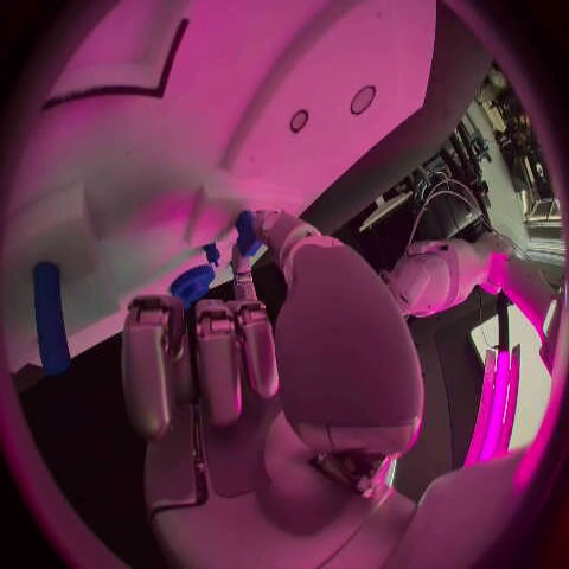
Operator: How far does point (306, 174) lie from the point of view of this shot?
Robot: The distance between the lens and point (306, 174) is 13.4 centimeters.
Operator: How far away from the viewer does point (151, 285) sit?
Robot: From the viewpoint of this photo, point (151, 285) is 13.4 centimeters away.
Operator: What's the z-distance of point (219, 222) from the camera?
Robot: The range from the camera to point (219, 222) is 11.8 centimeters.
